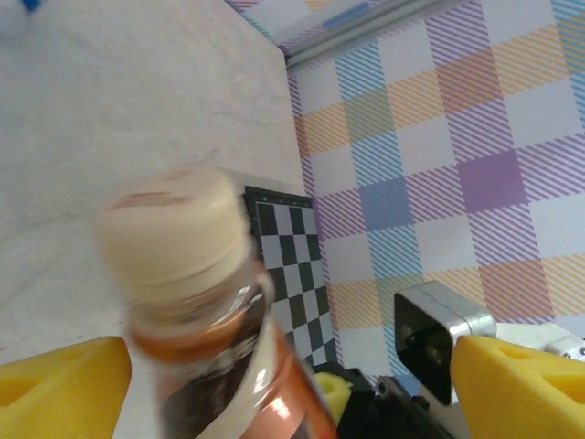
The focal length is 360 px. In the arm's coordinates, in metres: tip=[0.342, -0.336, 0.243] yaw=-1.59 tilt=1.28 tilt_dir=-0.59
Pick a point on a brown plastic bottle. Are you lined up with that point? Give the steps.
Brown plastic bottle: at (210, 357)
Going straight down, the gripper lands at: (276, 357)
Offset right in the picture ≈ -0.019 m
Offset up in the picture ≈ -0.001 m
Picture right, in the arm's axes = (cos(yaw), sin(yaw)) = (cos(-1.59), sin(-1.59)) = (-0.019, -1.000)
Picture up, in the arm's axes = (-sin(yaw), cos(yaw)) = (1.000, -0.019)
Move = offset right * picture right + offset up * picture up = -0.019 * (-0.019, -1.000) + (-0.001) * (1.000, -0.019) = (-0.001, 0.019) m
Goal = tip + move = (0.342, -0.336) + (-0.001, 0.019) = (0.341, -0.317) m
Length of the move = sqrt((-0.001)^2 + 0.019^2) = 0.019 m
Lined up (within 0.02 m)? 0.019 < 0.02, so yes
